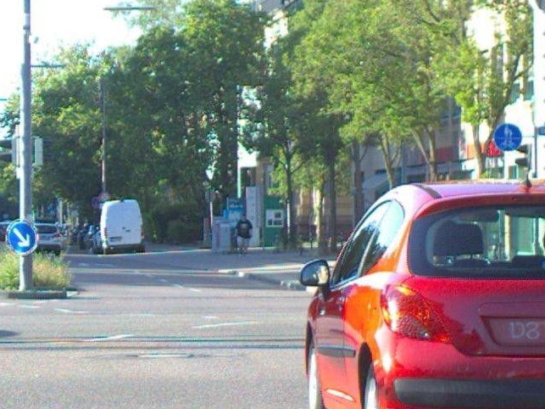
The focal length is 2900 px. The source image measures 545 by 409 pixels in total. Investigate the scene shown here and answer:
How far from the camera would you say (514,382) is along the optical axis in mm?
13153

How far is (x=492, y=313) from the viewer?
13263 millimetres

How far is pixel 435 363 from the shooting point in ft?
43.5

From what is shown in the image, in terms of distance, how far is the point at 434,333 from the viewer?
13420mm

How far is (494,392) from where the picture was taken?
13007 millimetres

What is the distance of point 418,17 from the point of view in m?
77.1

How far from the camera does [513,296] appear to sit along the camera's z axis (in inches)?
523

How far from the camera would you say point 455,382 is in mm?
13171
